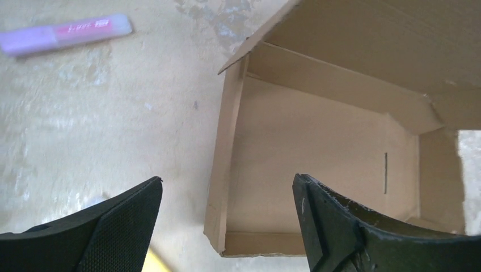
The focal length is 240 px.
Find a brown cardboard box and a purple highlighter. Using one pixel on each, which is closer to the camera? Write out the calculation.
Brown cardboard box: at (351, 96), depth ≈ 31.8 cm
Purple highlighter: at (30, 39), depth ≈ 23.5 cm
Compare the depths: 23.5 < 31.8
Answer: purple highlighter
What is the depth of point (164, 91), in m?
0.280
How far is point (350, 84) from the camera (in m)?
0.289
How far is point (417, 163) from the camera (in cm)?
37.5
